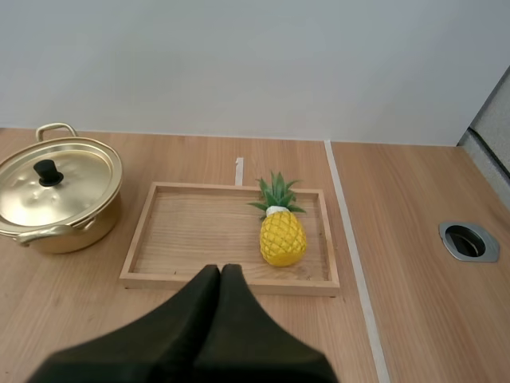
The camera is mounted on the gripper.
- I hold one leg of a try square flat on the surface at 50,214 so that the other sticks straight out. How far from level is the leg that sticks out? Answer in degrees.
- 81°.
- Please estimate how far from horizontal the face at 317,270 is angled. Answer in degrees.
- 0°.
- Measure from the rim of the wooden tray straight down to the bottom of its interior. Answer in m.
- 0.016 metres.
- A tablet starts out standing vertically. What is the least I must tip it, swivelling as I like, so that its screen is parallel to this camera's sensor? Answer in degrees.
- 47°.
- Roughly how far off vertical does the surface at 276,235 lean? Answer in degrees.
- 65°.
